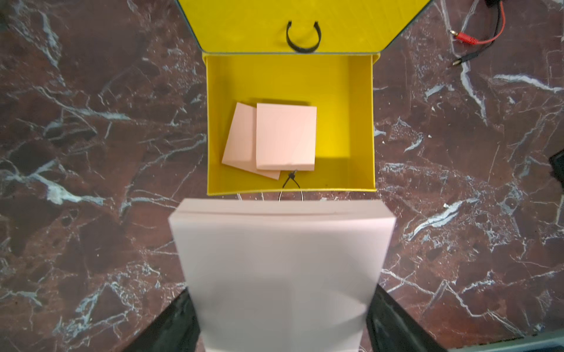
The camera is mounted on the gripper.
### Quick sanity check: is the pulled-out bottom yellow drawer at <360, 122> closer than 410mm to the end effector tips? True or false?
true

